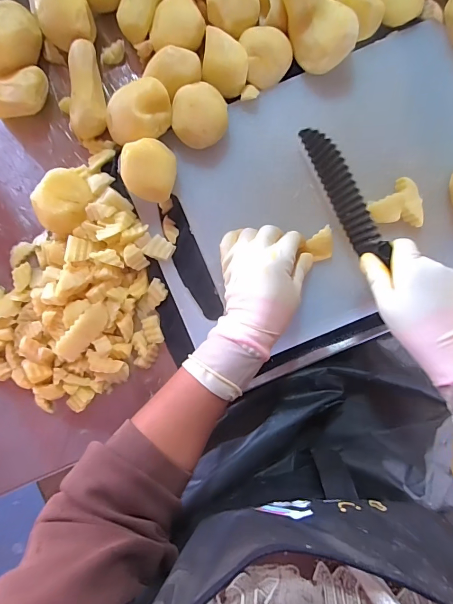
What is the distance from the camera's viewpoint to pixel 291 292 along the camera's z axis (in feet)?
1.175

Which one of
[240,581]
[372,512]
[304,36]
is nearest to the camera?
[240,581]

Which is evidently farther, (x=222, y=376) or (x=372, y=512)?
(x=222, y=376)

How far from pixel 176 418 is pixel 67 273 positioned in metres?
0.195

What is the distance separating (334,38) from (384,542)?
0.427 metres

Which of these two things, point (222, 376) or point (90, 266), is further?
point (90, 266)

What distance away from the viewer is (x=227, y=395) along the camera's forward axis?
0.341 meters

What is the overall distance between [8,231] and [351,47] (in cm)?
42.4

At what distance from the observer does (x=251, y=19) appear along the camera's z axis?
38.2 cm

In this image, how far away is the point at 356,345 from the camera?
1.411 ft

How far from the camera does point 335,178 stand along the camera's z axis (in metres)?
0.367

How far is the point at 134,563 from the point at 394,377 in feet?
1.031

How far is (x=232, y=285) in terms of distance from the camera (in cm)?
36.8

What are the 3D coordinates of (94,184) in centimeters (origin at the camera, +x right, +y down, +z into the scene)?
(-14.1, -12.7, 40.1)

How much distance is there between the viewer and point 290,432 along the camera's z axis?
42.2cm

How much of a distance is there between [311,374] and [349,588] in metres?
0.226

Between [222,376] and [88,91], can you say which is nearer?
[222,376]

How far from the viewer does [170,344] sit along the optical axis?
0.430m

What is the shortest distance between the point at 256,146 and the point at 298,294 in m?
0.169

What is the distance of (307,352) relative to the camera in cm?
43.1

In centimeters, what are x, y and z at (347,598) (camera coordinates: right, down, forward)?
(7.0, 17.0, 21.9)

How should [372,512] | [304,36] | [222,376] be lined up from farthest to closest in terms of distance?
[304,36]
[222,376]
[372,512]

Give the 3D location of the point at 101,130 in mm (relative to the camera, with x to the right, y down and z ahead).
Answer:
(-136, -187, 406)
